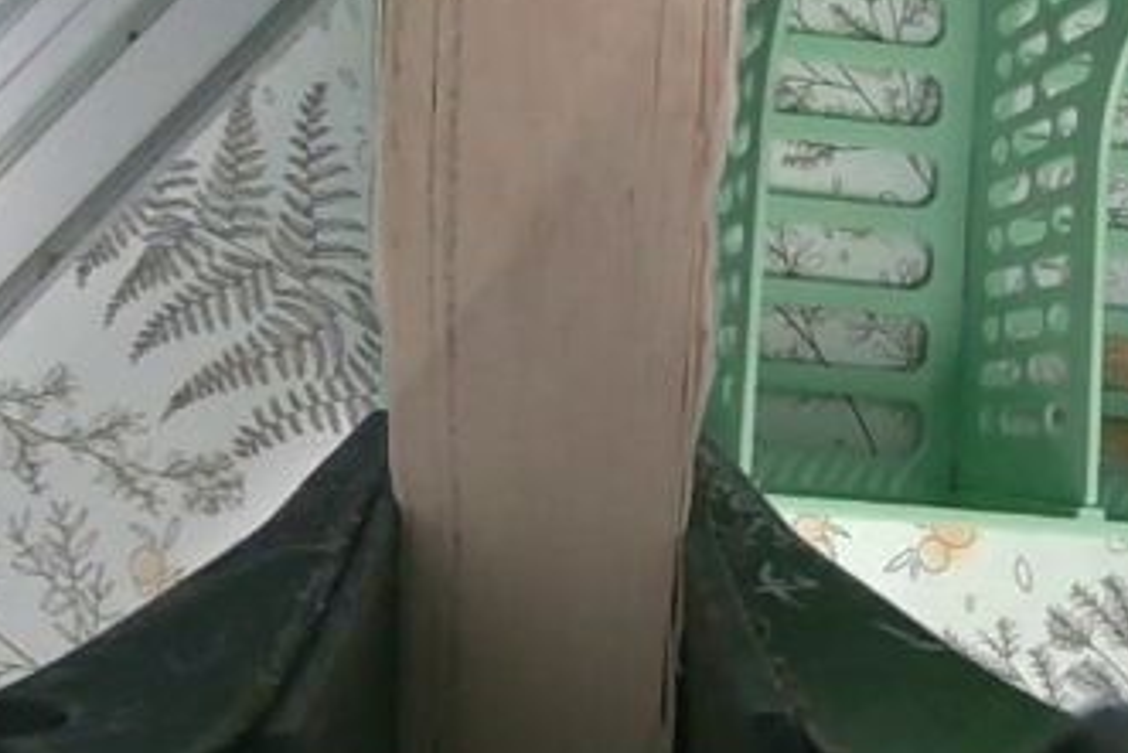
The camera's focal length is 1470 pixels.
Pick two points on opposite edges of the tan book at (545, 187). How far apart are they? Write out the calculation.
Actual size ≈ 2.4 cm
Opposite edges: (380, 176), (710, 199)
Size in pixels = √((710 - 380)² + (199 - 176)²) = 331 px
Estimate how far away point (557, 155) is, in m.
0.105
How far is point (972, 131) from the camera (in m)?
0.419
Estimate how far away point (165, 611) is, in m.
0.093
